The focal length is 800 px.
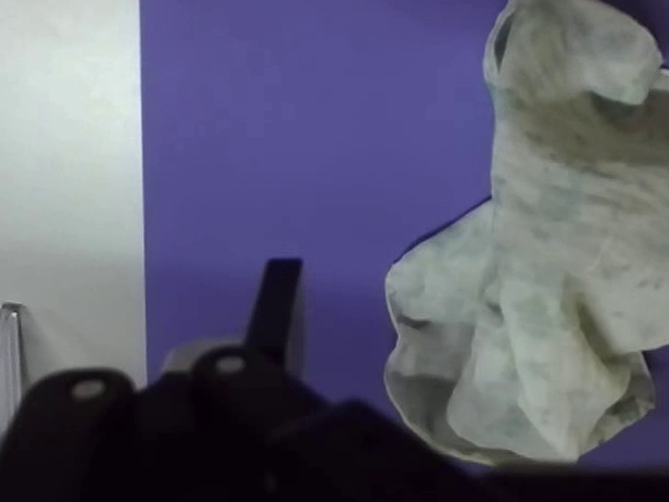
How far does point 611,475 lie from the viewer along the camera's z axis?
97 mm

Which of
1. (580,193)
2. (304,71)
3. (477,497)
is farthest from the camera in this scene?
(304,71)

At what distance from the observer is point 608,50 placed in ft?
0.937

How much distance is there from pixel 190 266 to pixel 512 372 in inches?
5.99

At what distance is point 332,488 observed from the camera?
0.088 metres

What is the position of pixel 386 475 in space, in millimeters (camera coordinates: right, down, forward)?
(6, 24, 87)

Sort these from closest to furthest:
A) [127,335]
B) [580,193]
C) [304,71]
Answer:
1. [580,193]
2. [304,71]
3. [127,335]

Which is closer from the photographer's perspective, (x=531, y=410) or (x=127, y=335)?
(x=531, y=410)

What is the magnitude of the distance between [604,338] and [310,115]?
14.9 cm

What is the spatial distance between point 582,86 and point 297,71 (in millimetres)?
115

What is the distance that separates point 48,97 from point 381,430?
11.49 inches

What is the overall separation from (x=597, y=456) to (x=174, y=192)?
0.789ft

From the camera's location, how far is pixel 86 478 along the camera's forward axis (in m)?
0.094

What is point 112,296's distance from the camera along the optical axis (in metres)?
0.381

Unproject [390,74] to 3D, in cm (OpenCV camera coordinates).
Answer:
(2.3, -7.3, 32.4)

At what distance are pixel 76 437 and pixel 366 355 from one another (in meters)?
0.282

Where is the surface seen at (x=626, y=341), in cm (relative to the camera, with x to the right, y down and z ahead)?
(11.6, 3.6, 31.6)

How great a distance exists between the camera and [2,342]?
0.382m

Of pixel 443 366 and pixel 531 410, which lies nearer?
pixel 531 410

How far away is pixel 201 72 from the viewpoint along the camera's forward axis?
33.1 cm

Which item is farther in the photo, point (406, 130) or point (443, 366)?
point (443, 366)

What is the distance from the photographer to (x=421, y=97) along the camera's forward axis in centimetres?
32.7

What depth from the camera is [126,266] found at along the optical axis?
37.4 centimetres
